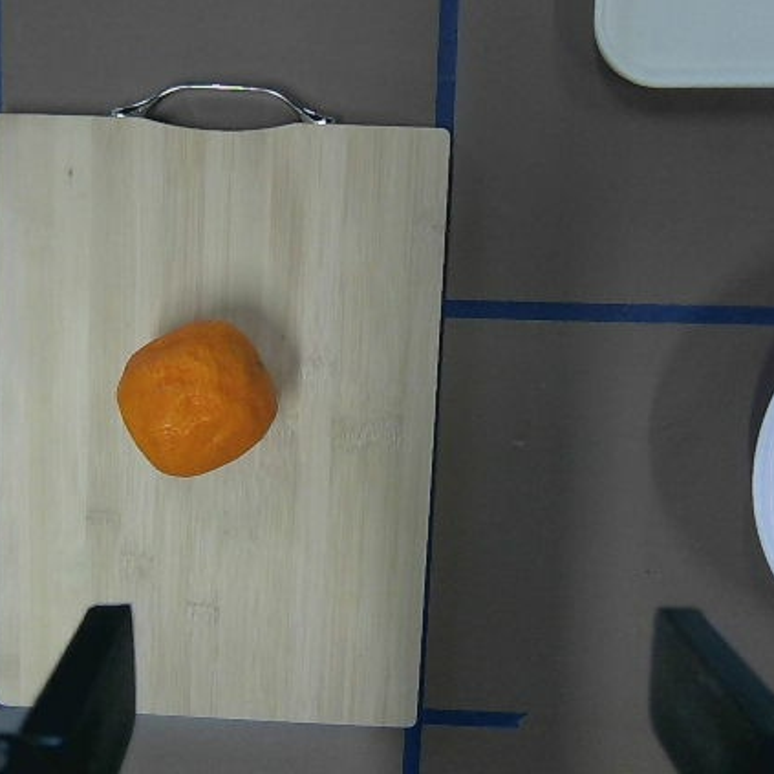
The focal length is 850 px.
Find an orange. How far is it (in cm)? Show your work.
Pixel: (200, 399)
Edges: (131, 434), (263, 363)
Apparent span = sqrt((263 - 131)^2 + (434 - 363)^2) = 150 px
Real span: about 7.2 cm
Depth = focal length * real span / apparent span = 850 * 7.2 / 150 = 40.8 cm
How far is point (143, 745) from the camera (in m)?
0.504
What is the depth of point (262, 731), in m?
0.499
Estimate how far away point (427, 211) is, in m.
0.446
